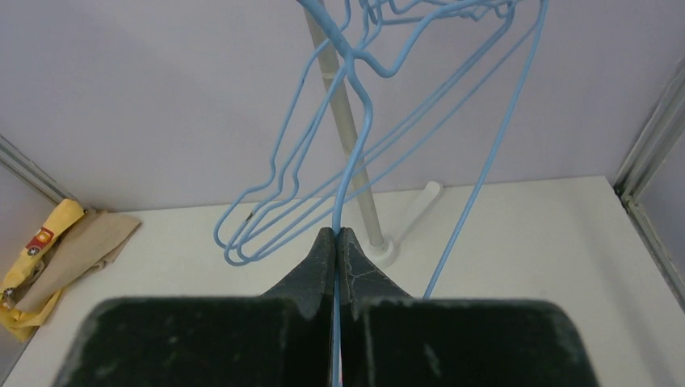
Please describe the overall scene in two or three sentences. Several light blue wire hangers hang in front of a pale upright pole that stands on a white surface. A yellow and brown item lies at the left, and plain grey panels enclose the area behind and at the sides. The black fingers of a gripper extend into view from the bottom.
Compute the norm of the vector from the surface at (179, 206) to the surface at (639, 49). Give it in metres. ~0.896 m
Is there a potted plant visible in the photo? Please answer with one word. No
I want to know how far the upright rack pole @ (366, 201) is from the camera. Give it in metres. 0.516 m or so.
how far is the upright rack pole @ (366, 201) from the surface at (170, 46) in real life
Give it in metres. roughly 0.378 m
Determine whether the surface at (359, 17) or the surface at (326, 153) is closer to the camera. Looks like the surface at (359, 17).
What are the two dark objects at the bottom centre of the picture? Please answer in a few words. Black gripper fingers
